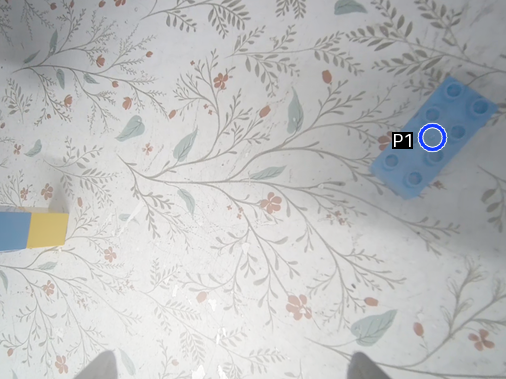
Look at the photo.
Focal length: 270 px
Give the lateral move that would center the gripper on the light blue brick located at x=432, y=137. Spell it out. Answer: right: one hundred seventeen millimetres
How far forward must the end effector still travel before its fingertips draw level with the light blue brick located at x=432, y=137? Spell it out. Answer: one hundred three millimetres
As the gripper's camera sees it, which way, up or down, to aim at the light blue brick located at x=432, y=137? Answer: up
